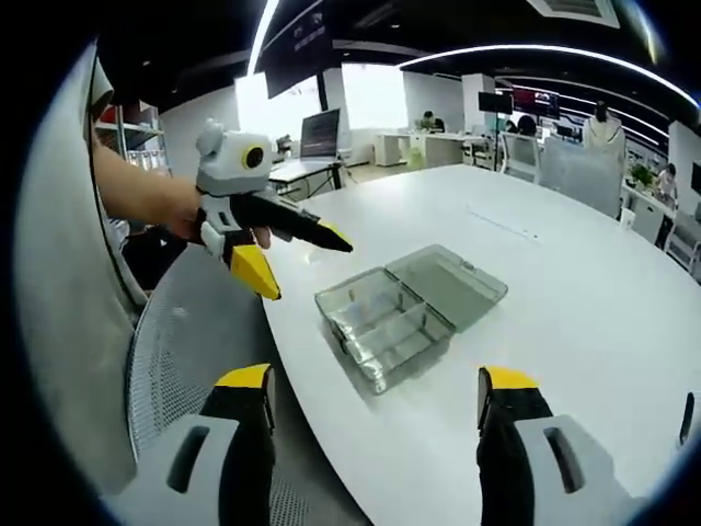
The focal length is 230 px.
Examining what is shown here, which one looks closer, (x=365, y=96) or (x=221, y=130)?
(x=221, y=130)

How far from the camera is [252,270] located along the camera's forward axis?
0.135 m

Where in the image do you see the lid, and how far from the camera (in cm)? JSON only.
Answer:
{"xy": [455, 279], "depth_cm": 35.6}

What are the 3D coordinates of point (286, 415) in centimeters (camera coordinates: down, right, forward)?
(18.2, -10.1, 22.7)

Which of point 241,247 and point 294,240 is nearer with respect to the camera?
point 241,247

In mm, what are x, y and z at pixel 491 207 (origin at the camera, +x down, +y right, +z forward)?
(-185, 384, 638)

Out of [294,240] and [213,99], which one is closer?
[294,240]

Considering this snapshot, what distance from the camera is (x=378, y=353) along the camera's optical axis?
281 millimetres

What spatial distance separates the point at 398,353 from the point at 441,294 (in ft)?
0.367

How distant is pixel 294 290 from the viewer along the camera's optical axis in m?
0.409

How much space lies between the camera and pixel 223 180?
0.174 metres

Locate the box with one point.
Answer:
(383, 318)

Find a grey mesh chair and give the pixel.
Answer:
(186, 362)

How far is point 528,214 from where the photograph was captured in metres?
0.584

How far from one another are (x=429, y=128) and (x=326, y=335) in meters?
4.663

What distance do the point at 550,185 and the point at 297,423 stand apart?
1.329 metres

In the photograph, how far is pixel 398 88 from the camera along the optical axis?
404.0cm

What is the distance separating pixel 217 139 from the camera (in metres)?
0.158

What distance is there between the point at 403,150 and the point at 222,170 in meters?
4.991

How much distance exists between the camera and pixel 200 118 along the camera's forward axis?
2624 millimetres
